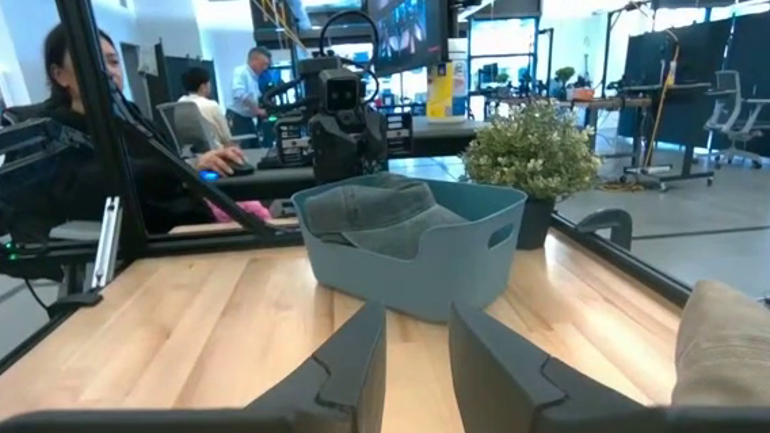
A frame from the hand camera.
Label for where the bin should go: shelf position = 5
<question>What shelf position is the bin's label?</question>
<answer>The bin's label gives shelf position 5.</answer>
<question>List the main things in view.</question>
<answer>bin, hats, plant, table, gripper, people, chairs, screen</answer>
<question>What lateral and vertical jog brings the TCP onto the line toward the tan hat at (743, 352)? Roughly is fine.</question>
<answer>Just 6 inches to the right and 2 inches down.</answer>
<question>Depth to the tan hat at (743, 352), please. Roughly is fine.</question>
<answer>Somewhere near 7 inches.</answer>
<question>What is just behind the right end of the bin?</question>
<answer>It is a leafy green plant in a dark pot.</answer>
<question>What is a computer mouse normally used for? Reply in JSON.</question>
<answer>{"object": "computer mouse", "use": "moving a pointer and clicking on a computer"}</answer>
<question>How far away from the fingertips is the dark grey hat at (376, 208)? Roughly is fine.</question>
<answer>That's about 16 inches.</answer>
